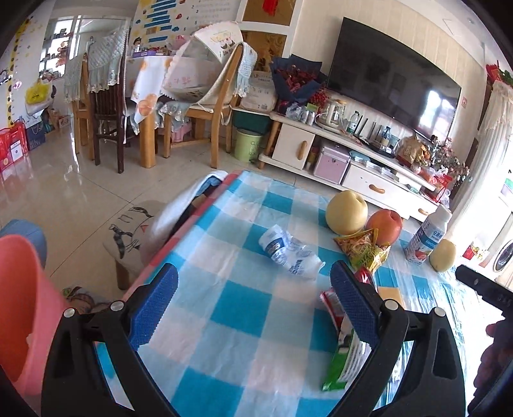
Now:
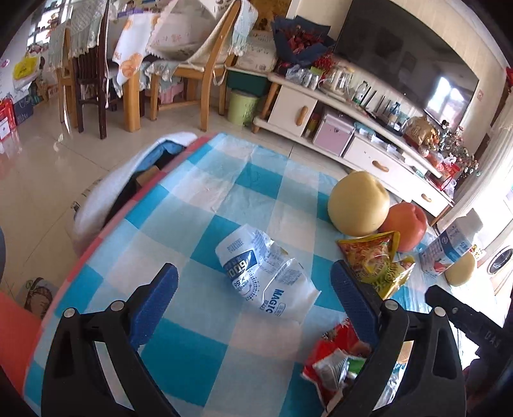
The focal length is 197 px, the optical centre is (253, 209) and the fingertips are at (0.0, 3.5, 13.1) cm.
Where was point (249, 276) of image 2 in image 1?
[281, 252]
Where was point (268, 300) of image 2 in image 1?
[294, 265]
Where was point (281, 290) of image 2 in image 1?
[301, 260]
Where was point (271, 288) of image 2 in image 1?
[294, 259]
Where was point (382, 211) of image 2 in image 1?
[362, 215]
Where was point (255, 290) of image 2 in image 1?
[285, 260]
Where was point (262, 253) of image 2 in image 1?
[287, 241]
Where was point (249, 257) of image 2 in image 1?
[280, 241]
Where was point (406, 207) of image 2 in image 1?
[383, 211]
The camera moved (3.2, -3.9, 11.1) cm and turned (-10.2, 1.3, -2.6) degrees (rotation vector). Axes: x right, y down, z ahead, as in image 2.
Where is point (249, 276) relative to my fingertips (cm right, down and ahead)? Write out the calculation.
Match in image 1: (281, 252)
Lens distortion: small
Without the rotation = (281, 252) rotated by (10.2, -1.3, 2.6) degrees = (275, 217)
Parallax in y = 217 - 276 = -59 px
Pixels from centre = 217 - 209 = 8 px
Depth = (focal length · move down - pixels from centre · move ahead) / parallax = (197 · (-3.9) - 8 · 11.1) / (-59) = (-768.3 - 88.8) / (-59) = -857.1 / (-59) = 14.5 cm
Right of the camera ≈ -0.3 cm
Down from the camera ≈ 5.1 cm
From the fingertips = (right, down, depth) - fingertips = (-0.3, 5.1, 14.5) - (0.0, 3.5, 13.1) = (-0.3, 1.6, 1.4) cm
Between the fingers? no
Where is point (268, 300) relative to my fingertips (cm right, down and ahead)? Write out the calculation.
Match in image 1: (294, 265)
Lens distortion: small
Without the rotation = (294, 265) rotated by (10.2, -1.3, 2.6) degrees = (286, 230)
Parallax in y = 230 - 300 = -70 px
Pixels from centre = 230 - 209 = 21 px
Depth = (focal length · move down - pixels from centre · move ahead) / parallax = (197 · (-3.9) - 21 · 11.1) / (-70) = (-768.3 - 233.1) / (-70) = -1001.4 / (-70) = 14.3 cm
Right of the camera ≈ 1.2 cm
Down from the camera ≈ 7.2 cm
From the fingertips = (right, down, depth) - fingertips = (1.2, 7.2, 14.3) - (0.0, 3.5, 13.1) = (1.2, 3.7, 1.2) cm
Between the fingers? no
